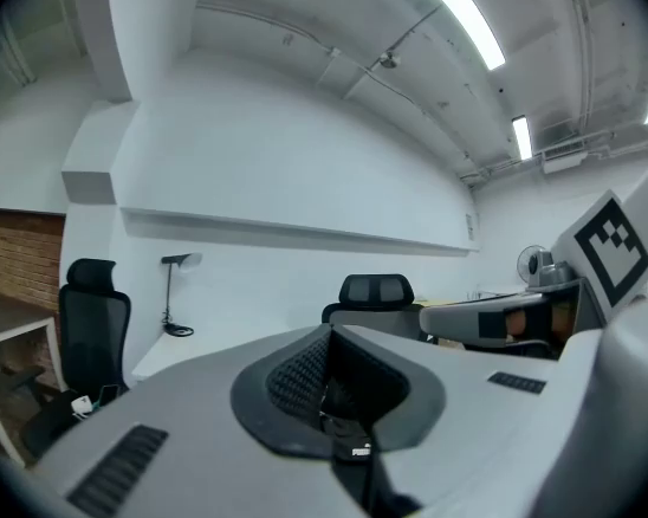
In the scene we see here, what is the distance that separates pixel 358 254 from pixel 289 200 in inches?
32.81

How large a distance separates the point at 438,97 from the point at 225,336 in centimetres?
334.4

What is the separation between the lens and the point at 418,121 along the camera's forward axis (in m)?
1.810

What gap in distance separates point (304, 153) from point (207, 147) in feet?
2.336

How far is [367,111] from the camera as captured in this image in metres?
1.684

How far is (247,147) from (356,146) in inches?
41.97

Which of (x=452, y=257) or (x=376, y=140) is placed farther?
(x=452, y=257)

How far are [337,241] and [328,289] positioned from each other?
1.364 feet

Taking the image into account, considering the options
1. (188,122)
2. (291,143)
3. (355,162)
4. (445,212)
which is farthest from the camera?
(445,212)

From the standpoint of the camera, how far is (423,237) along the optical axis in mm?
2023

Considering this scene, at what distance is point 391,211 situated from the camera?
1736 millimetres

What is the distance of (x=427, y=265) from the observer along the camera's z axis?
223.6 cm

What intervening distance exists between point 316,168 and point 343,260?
81.4 centimetres

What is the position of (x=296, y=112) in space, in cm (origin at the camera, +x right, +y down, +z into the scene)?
(-24.6, -124.3, 122.3)

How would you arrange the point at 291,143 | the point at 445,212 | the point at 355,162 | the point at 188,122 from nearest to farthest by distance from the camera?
the point at 188,122 → the point at 291,143 → the point at 355,162 → the point at 445,212

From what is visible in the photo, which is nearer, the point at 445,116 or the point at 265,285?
the point at 265,285

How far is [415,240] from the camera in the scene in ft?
6.288

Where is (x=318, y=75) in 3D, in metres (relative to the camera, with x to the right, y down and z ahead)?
(-0.061, -1.818, 1.236)

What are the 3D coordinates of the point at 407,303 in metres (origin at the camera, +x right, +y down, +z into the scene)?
(0.383, 0.212, 0.779)

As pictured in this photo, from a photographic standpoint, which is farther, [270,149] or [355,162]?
[355,162]

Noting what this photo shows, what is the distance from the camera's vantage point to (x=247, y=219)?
3.395ft

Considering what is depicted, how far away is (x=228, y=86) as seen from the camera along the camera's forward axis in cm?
92.0

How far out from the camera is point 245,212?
102.6 cm
